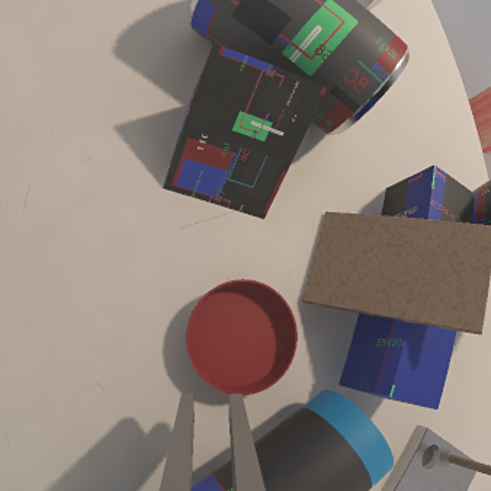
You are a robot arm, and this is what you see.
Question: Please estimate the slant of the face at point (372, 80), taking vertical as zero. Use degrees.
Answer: About 50 deg

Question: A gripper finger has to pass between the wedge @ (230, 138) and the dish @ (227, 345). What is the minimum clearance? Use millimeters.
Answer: About 38 mm

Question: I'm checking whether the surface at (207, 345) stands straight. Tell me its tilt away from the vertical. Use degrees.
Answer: About 90 deg

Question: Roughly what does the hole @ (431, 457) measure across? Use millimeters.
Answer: About 18 mm

